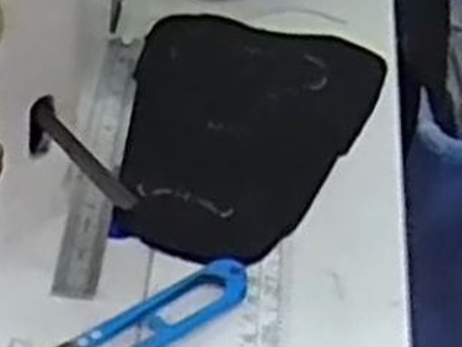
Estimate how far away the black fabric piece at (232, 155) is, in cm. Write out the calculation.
Opposite edges: (133, 73), (371, 115)
True size ≈ 12.2 cm
Size in pixels = sqrt((371 - 133)^2 + (115 - 73)^2) = 242 px
Focal length ≈ 1070 px
Depth = focal length * true size / size in pixels = 1070 * 12.2 / 242 = 53.9 cm
